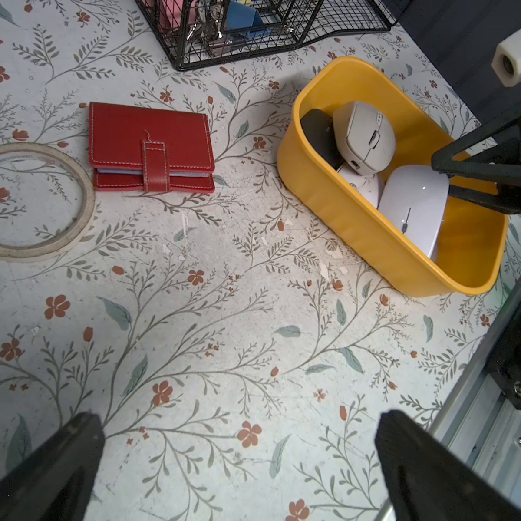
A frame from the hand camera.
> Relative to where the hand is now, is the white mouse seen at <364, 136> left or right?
right
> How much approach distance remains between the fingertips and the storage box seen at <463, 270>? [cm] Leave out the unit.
19.7
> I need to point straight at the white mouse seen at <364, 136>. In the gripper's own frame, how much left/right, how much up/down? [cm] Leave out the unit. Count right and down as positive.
[12.4, -6.0]
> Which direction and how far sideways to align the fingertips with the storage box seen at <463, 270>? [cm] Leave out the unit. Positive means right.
23.1
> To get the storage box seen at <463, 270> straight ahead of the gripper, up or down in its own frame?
down
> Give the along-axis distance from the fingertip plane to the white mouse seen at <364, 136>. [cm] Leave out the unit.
23.8
